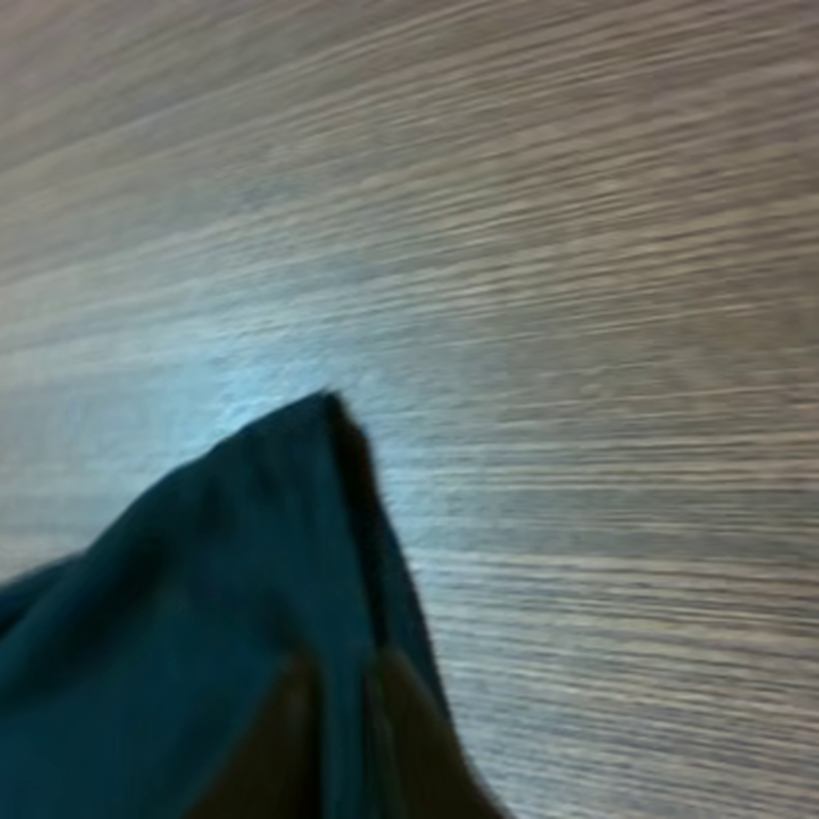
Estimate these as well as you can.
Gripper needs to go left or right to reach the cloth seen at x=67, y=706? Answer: Pretty sure it's left.
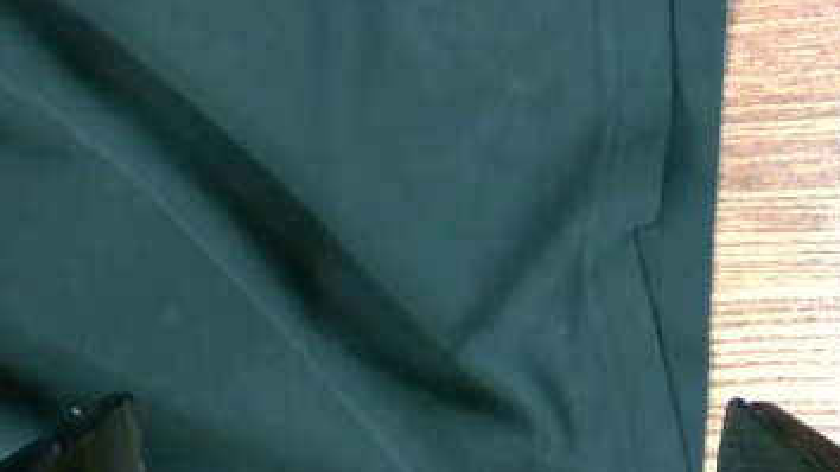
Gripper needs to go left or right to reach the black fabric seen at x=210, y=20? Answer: Pretty sure it's left.
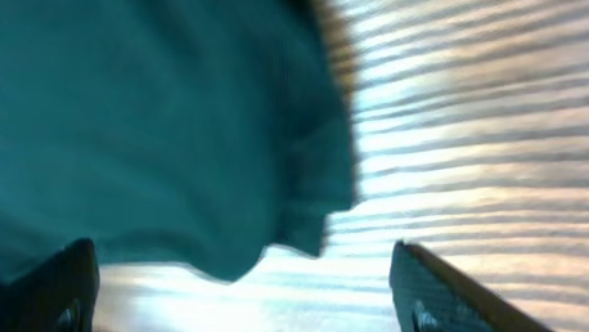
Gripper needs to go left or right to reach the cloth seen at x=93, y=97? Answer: Pretty sure it's left.
